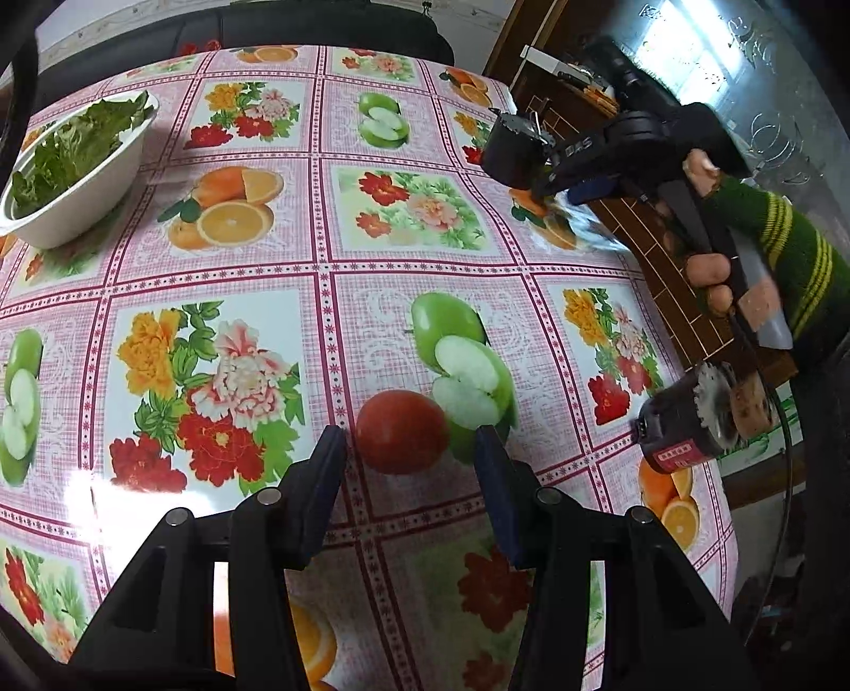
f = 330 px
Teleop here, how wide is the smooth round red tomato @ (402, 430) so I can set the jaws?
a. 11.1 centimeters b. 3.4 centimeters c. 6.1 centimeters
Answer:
b
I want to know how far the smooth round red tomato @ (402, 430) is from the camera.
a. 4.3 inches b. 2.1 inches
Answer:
a
